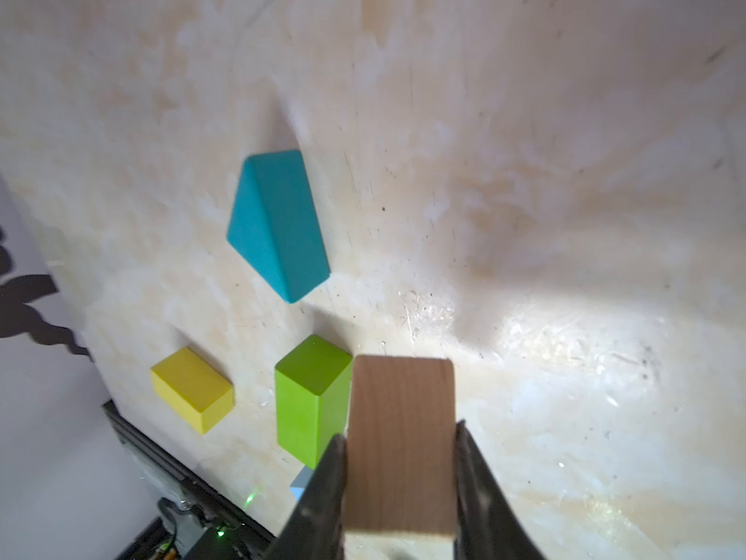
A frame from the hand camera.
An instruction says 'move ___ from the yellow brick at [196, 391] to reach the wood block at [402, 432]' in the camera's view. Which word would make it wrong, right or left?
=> Left.
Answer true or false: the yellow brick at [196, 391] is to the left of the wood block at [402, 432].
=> True.
